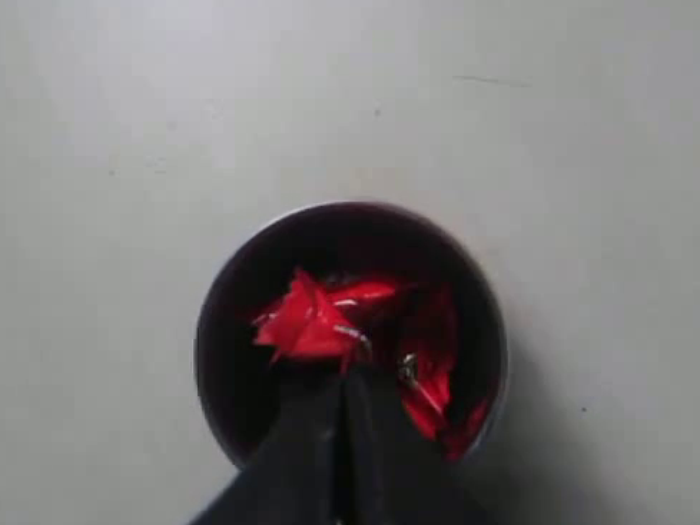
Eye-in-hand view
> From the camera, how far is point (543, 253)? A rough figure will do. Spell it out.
Twenty-two centimetres
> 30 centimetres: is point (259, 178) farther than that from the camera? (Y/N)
N
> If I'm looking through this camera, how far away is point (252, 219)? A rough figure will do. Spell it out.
Twenty-three centimetres
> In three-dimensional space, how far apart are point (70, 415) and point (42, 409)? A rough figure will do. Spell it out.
One centimetre
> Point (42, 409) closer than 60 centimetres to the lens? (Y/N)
Y
